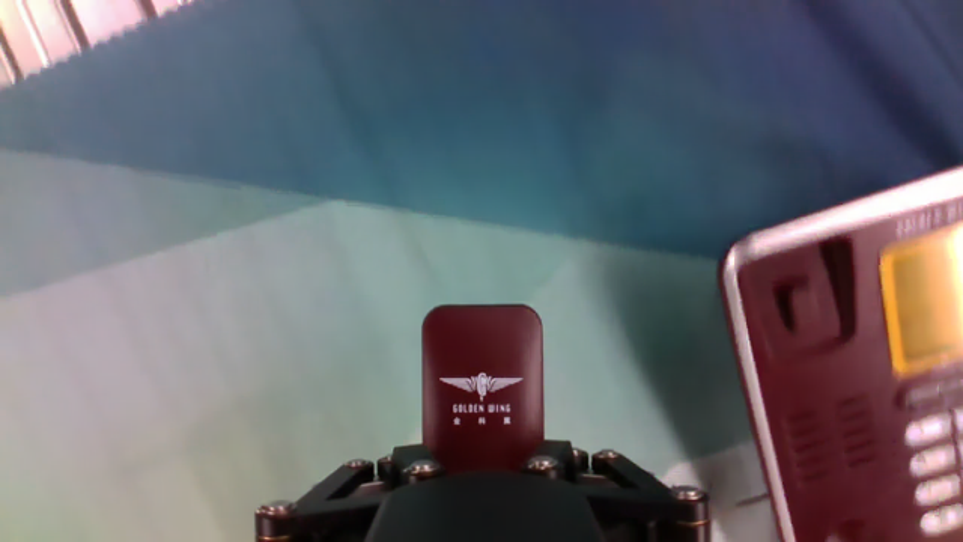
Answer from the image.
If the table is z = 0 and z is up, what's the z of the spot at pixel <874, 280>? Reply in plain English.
Its height is 2.0 inches.
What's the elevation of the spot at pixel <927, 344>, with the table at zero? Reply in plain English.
It's 1.9 inches up.
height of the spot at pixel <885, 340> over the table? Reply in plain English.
Its height is 1.9 inches.
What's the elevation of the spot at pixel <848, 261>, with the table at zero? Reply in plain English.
It's 2.0 inches up.
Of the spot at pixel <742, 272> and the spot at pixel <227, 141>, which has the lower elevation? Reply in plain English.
It's the spot at pixel <227, 141>.
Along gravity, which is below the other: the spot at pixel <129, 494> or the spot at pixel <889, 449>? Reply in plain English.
The spot at pixel <129, 494> is lower.
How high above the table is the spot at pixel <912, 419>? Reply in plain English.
It's 1.7 inches up.
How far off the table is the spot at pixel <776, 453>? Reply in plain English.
Its height is 1.5 inches.
